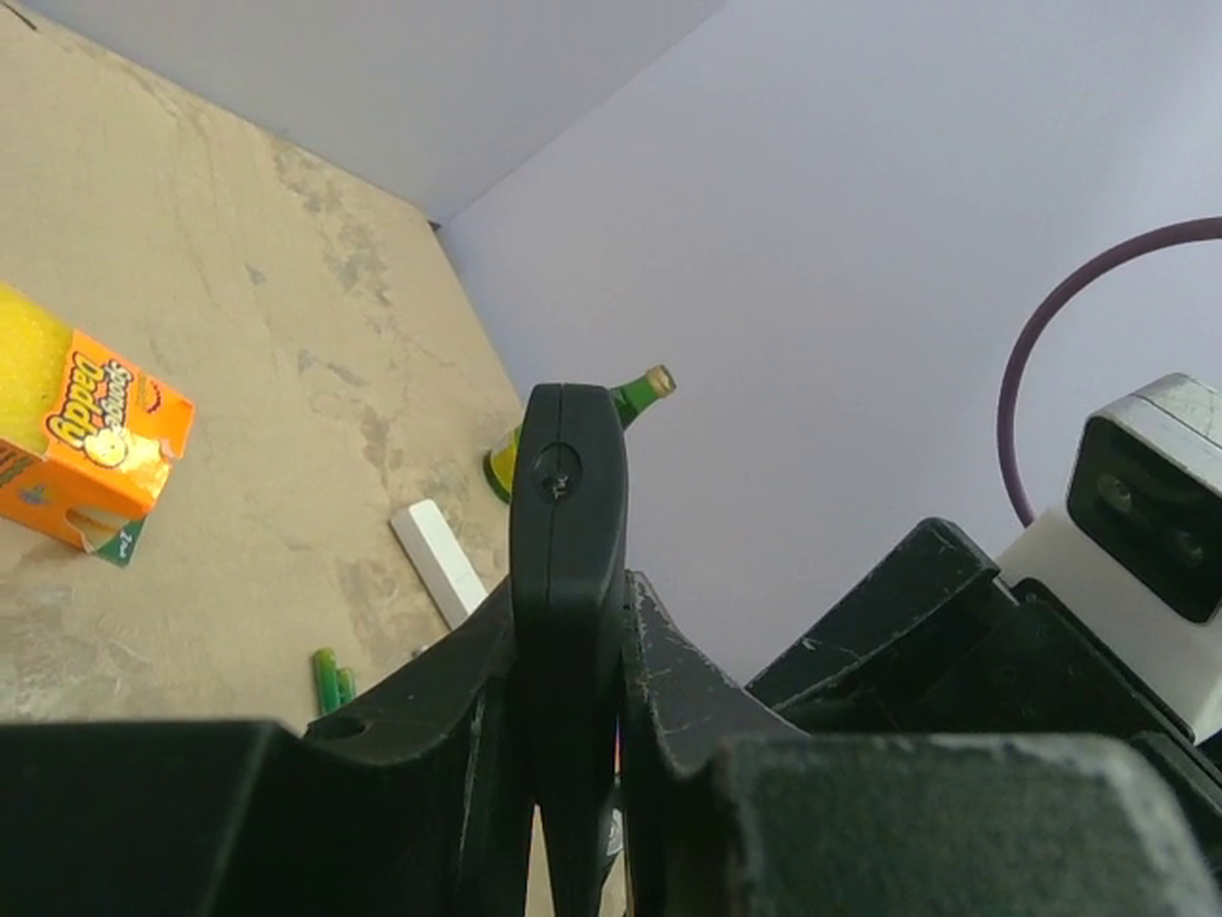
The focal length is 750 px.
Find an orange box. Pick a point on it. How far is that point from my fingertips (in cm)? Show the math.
Where the fingertips would meet: pixel (582, 587), depth ≈ 14.8 cm
Orange box: pixel (117, 425), depth ≈ 30.7 cm
Ahead = object depth - fingertip depth = 30.7 - 14.8 = 15.9 cm
Right of the fingertips ≈ -20.3 cm
Down from the fingertips ≈ -4.1 cm
Straight-line distance = √(ahead² + right² + down²) = √(15.9² + (-20.3)² + (-4.1)²) = 26.1 cm
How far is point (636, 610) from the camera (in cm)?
11.7
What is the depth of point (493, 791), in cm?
7.7
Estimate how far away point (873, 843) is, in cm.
2.9
